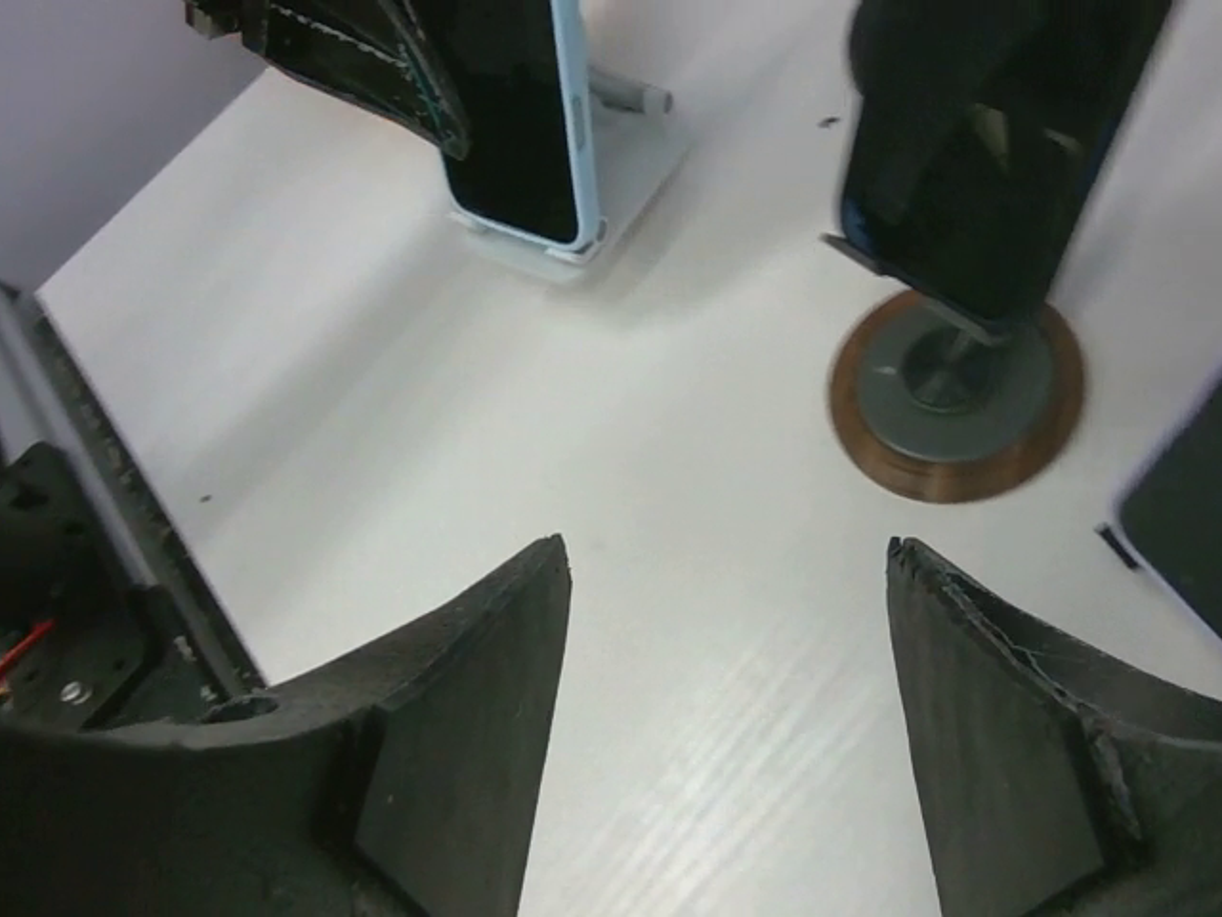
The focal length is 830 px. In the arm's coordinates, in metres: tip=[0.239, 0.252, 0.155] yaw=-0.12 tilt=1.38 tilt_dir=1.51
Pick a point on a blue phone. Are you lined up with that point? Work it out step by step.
Blue phone: pixel (522, 115)
Going straight down, the gripper lands at: (869, 707)
Error right in the picture ≈ -0.094 m
Error up in the picture ≈ 0.200 m
Picture right, in the arm's axes = (cos(yaw), sin(yaw)) = (cos(-0.12), sin(-0.12)) = (0.993, -0.120)
Picture up, in the arm's axes = (-sin(yaw), cos(yaw)) = (0.120, 0.993)
Move = error right × picture right + error up × picture up = -0.094 × (0.993, -0.120) + 0.200 × (0.120, 0.993) = (-0.069, 0.210) m
New position = tip + move = (0.239, 0.252) + (-0.069, 0.210) = (0.170, 0.462) m
Distance to move = √((-0.069)² + 0.210²) = 0.221 m
Lined up (within 0.02 m)? 0.221 ≥ 0.02, so no
